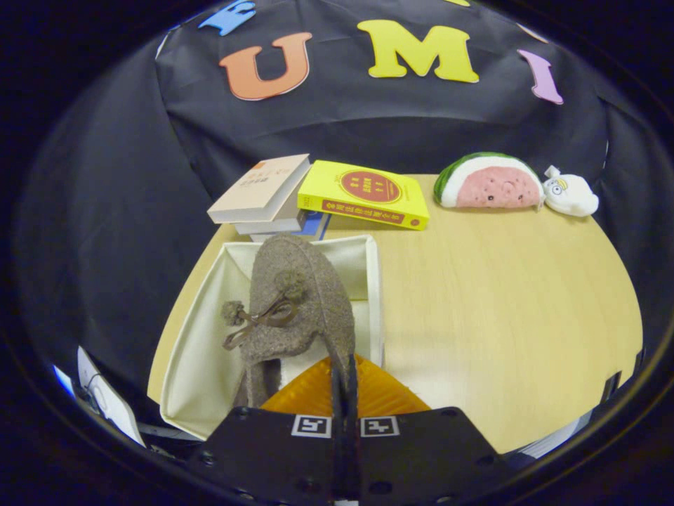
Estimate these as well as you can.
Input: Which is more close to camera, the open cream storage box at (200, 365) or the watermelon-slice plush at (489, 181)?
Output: the open cream storage box
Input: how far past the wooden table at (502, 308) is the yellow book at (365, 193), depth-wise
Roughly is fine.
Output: approximately 17 cm
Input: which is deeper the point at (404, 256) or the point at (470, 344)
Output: the point at (404, 256)
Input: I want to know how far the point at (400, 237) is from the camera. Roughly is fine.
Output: approximately 45 cm
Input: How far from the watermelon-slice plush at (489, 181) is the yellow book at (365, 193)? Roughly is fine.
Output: approximately 29 cm
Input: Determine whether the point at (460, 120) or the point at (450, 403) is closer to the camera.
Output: the point at (450, 403)
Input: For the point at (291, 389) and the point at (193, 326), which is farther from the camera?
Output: the point at (193, 326)
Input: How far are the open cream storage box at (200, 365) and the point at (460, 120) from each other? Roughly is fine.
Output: approximately 93 cm
